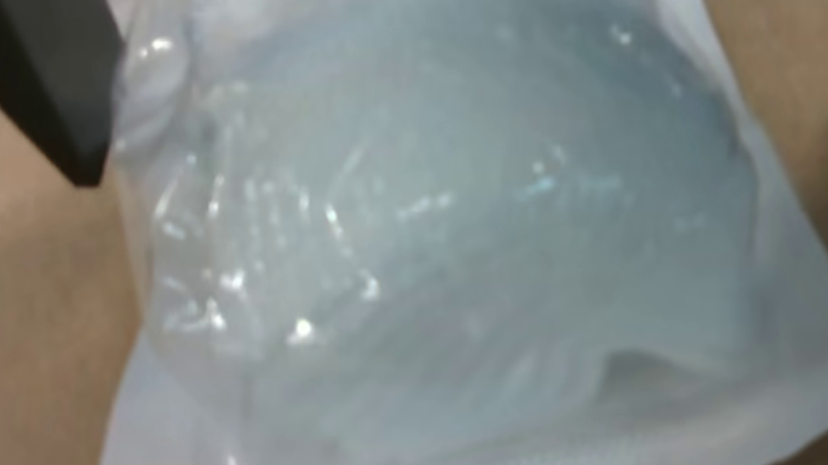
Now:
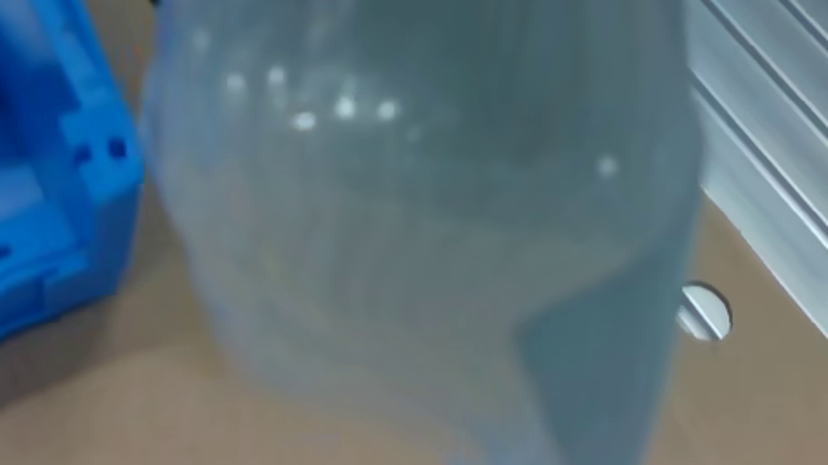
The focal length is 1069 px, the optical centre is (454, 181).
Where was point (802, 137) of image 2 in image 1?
out of view
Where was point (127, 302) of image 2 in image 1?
out of view
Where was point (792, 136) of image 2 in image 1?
out of view
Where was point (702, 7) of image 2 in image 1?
out of view
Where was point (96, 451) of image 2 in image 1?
out of view
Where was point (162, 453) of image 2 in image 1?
out of view
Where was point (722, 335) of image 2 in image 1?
out of view
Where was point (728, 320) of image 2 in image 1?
out of view
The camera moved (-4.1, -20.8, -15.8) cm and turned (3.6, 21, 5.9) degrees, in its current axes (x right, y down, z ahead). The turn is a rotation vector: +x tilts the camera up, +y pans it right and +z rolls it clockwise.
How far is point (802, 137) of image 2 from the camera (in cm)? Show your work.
In image 1: out of view, so can't triangulate
Estimated depth ≈ 48.4 cm
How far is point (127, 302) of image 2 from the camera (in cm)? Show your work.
In image 1: out of view, so can't triangulate
Estimated depth ≈ 36.9 cm
